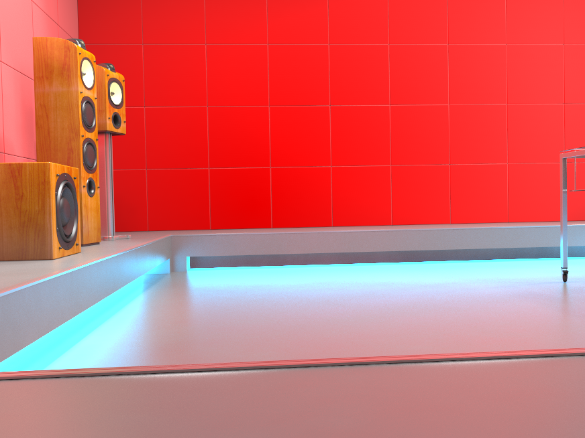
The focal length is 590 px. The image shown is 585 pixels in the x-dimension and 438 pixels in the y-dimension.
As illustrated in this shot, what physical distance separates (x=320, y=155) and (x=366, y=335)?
3089 millimetres

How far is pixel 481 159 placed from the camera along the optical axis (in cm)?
498

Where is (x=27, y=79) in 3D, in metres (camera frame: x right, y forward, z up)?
(-1.61, 3.64, 0.85)

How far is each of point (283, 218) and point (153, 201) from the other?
1.06 meters

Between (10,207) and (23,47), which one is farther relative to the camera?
(23,47)

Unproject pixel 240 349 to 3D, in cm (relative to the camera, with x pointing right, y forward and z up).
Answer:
(-16, 180, -39)

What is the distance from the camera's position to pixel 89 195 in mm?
3029

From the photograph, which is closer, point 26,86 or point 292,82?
point 26,86

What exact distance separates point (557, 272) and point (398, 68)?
7.24ft

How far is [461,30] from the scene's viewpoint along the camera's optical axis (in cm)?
495

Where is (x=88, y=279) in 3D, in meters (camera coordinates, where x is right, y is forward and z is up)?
(-0.69, 2.01, -0.20)

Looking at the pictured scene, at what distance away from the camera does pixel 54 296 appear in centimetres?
167

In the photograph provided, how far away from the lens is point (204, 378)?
0.63m

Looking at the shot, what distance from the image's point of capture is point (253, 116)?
4853 millimetres

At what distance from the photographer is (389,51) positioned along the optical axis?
4913 mm

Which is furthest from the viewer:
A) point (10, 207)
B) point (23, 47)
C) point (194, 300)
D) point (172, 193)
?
point (172, 193)

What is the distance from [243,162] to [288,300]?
234cm

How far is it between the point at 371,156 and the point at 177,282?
2.16 meters

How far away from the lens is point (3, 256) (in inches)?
86.0

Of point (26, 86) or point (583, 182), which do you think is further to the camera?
point (583, 182)

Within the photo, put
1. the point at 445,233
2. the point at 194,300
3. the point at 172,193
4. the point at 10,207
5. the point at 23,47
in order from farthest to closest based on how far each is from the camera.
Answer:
the point at 172,193
the point at 445,233
the point at 23,47
the point at 194,300
the point at 10,207

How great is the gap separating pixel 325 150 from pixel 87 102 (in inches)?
89.6

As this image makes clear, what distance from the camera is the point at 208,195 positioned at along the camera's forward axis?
4843 mm
